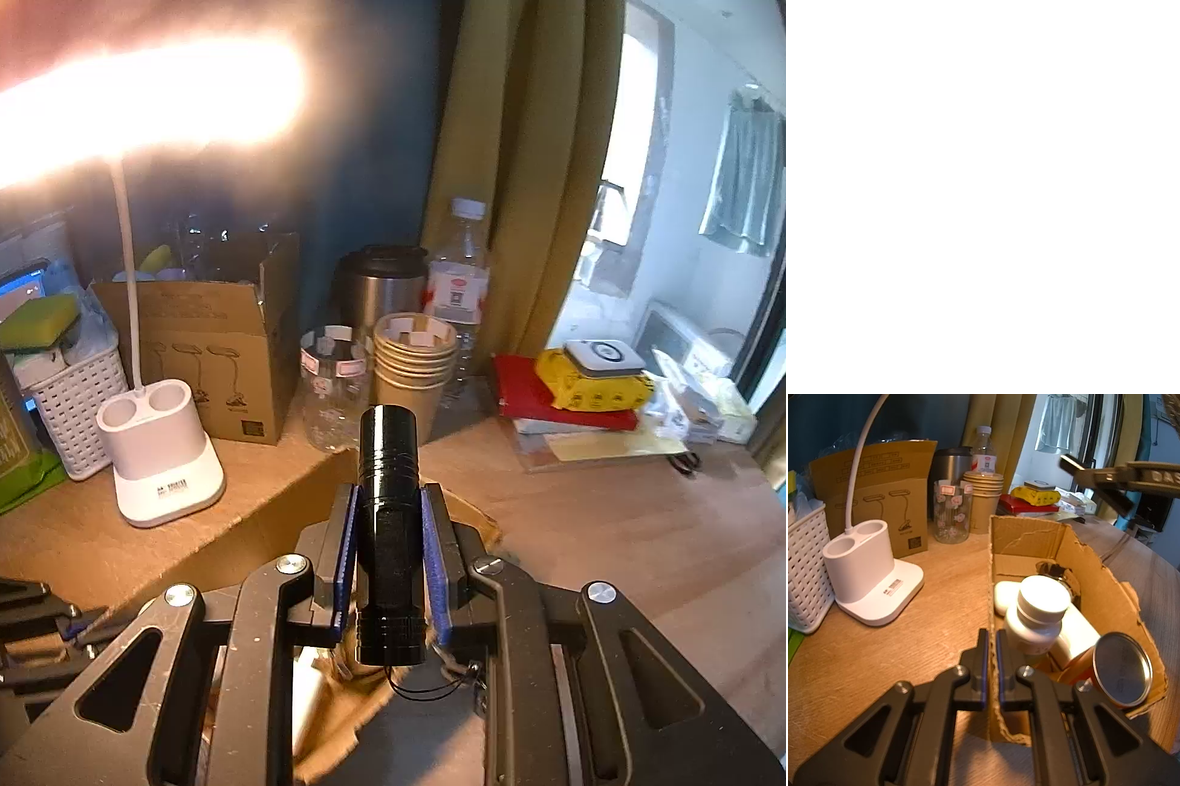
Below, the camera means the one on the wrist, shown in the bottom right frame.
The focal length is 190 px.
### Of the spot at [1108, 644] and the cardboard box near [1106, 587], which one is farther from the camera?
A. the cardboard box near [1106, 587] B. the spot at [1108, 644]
A

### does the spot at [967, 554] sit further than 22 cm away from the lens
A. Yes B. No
A

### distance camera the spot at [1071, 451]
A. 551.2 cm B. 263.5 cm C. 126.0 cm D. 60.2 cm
C

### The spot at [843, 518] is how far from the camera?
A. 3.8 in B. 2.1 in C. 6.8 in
C

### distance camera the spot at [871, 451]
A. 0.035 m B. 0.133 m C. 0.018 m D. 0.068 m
B

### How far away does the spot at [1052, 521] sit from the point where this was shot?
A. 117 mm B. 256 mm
B

